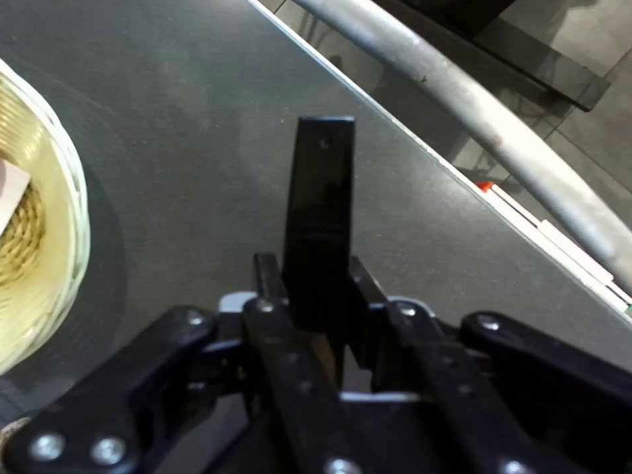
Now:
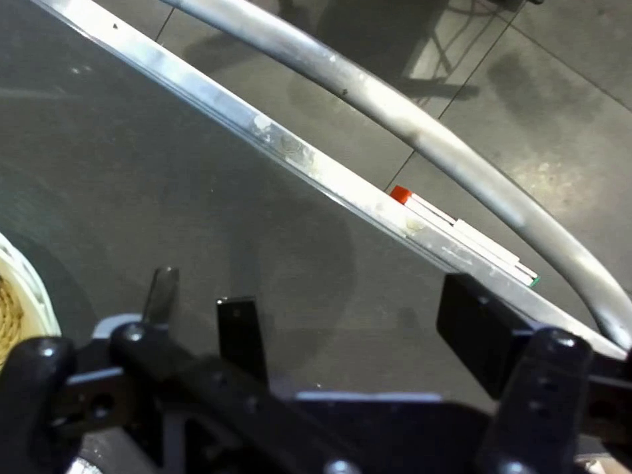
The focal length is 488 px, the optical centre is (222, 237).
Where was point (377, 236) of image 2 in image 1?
[465, 200]
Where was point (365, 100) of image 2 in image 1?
[447, 90]
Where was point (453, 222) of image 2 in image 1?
[538, 223]
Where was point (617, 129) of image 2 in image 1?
out of view
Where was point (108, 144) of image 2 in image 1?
[179, 56]
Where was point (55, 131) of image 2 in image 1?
[126, 36]
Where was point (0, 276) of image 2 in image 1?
[31, 183]
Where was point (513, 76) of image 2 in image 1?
hidden
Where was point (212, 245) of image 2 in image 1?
[272, 186]
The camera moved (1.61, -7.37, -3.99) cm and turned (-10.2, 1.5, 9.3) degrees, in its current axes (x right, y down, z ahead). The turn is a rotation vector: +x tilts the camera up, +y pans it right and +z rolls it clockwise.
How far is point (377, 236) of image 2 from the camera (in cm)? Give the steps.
In image 1: (465, 200)
Lens distortion: small
Without the rotation = (465, 200) rotated by (10.2, -1.5, -9.3) degrees = (441, 73)
Shift in y = 73 - 236 = -163 px
Pixels from centre = 73 - 237 = -164 px
Depth = (focal length · move down - pixels from centre · move ahead) / shift = (488 · (-7.37) - (-164) · (-3.99)) / (-163) = (-3596.56 - 654.36) / (-163) = -4250.92 / (-163) = 26.1 cm
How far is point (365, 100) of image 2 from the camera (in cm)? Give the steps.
In image 1: (447, 90)
Lens distortion: small
Without the rotation = (447, 90) rotated by (10.2, -1.5, -9.3) degrees = (413, -46)
Shift in y = -46 - 100 = -146 px
Pixels from centre = -46 - 237 = -283 px
Depth = (focal length · move down - pixels from centre · move ahead) / shift = (488 · (-7.37) - (-283) · (-3.99)) / (-146) = (-3596.56 - 1129.17) / (-146) = -4725.73 / (-146) = 32.4 cm
